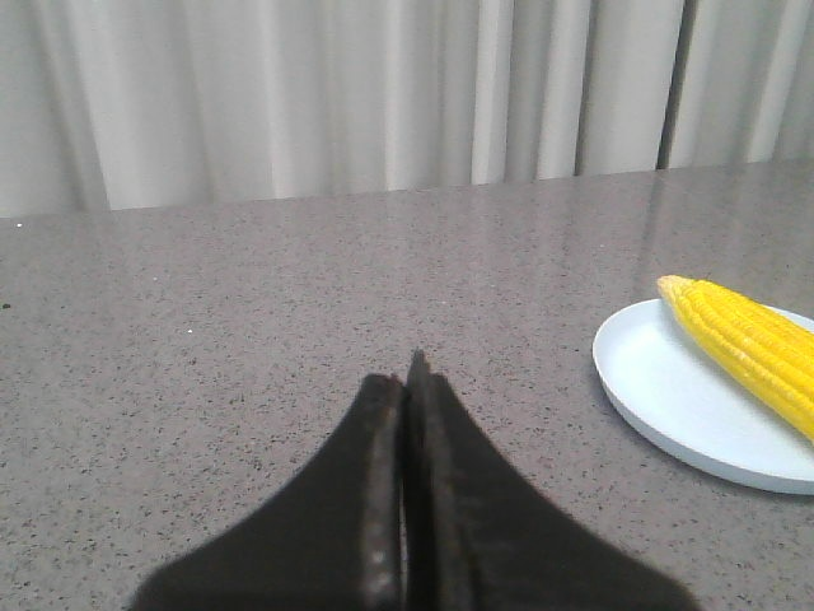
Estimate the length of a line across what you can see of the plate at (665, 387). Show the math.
Real size ~ 15.2 cm
Edge pixels: (604, 322), (782, 492)
Apparent size = sqrt((782 - 604)**2 + (492 - 322)**2) = 246 px
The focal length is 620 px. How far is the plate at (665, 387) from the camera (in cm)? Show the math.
Distance = focal length * real size / apparent size = 620 * 15.2 / 246 = 38.3 cm
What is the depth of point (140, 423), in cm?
38.6
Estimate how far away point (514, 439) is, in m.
0.368
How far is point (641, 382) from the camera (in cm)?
41.0
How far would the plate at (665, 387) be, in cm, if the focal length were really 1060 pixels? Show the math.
Distance = focal length * real size / apparent size = 1060 * 15.2 / 246 = 65.5 cm
